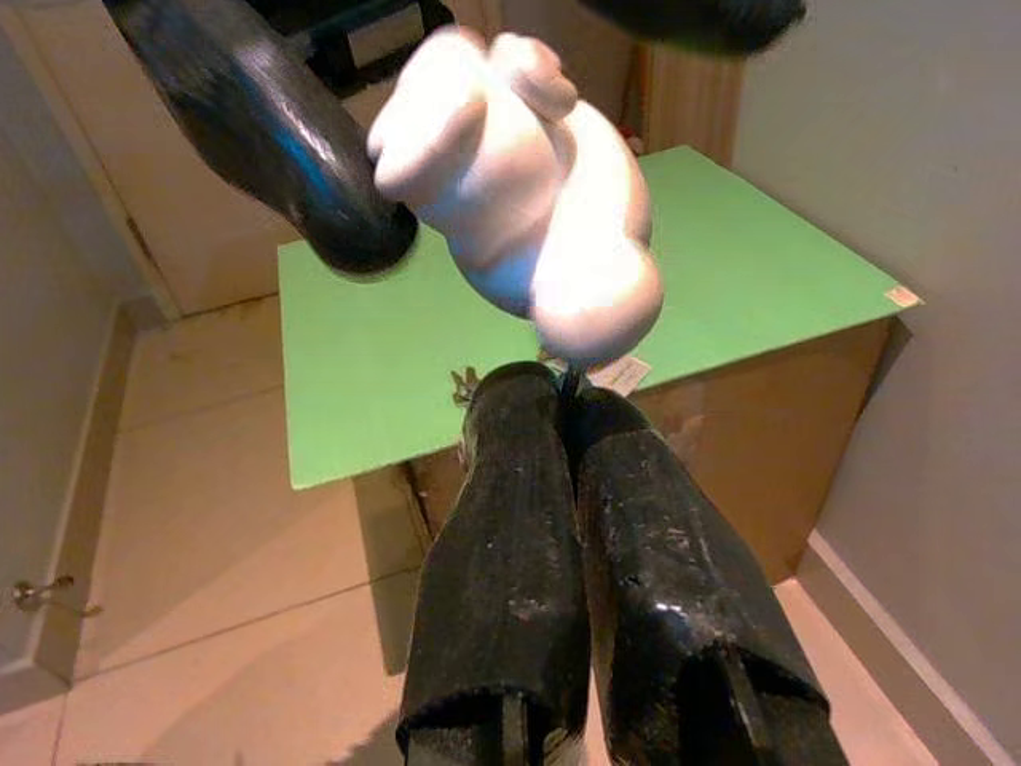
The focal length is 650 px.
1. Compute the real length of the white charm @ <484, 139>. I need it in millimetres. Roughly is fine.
45 mm
